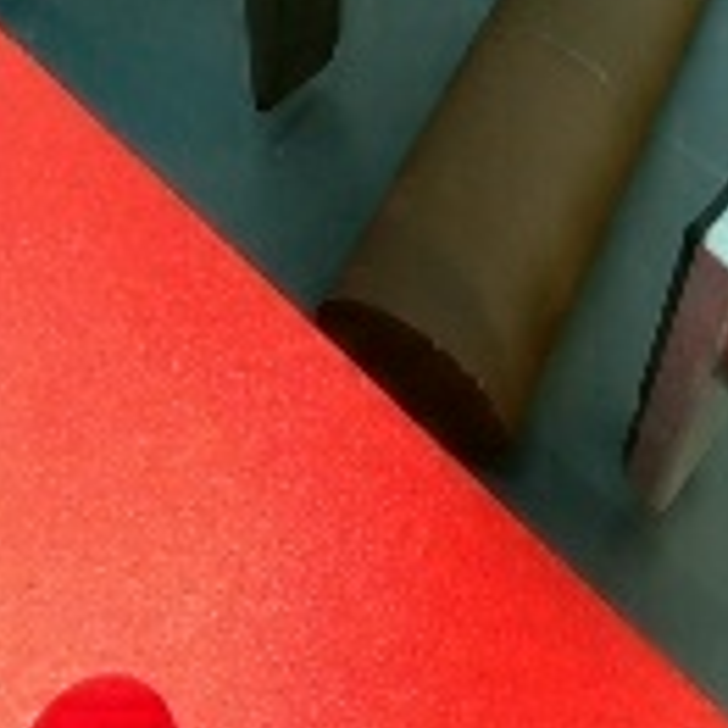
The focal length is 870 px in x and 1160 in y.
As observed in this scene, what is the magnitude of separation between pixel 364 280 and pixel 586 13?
0.184 feet

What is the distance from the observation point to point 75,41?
192mm

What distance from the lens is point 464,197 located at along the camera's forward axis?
0.443 feet

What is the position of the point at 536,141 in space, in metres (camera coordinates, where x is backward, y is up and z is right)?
(-0.140, 0.027, 0.028)

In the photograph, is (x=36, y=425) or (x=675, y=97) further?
(x=675, y=97)

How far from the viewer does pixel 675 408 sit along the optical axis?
12.3 centimetres

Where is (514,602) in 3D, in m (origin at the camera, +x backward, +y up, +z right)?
(-0.078, -0.016, 0.014)

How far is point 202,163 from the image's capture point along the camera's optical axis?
0.570ft

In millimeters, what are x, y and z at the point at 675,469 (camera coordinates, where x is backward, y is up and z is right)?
(-126, -12, 46)

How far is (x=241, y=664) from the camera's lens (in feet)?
0.254

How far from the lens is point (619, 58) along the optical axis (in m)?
0.149

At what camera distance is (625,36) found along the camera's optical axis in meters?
0.151

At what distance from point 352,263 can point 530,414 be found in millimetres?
35

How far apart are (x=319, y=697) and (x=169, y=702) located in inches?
0.52

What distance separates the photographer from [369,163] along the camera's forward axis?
17.1 cm

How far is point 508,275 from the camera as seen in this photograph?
0.429 feet

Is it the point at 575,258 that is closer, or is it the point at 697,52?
the point at 575,258

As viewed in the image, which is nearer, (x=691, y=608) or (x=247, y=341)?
(x=247, y=341)

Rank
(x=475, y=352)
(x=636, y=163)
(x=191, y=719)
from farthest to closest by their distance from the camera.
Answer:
(x=636, y=163) → (x=475, y=352) → (x=191, y=719)

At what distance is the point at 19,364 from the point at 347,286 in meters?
0.053

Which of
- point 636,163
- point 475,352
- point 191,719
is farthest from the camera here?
point 636,163
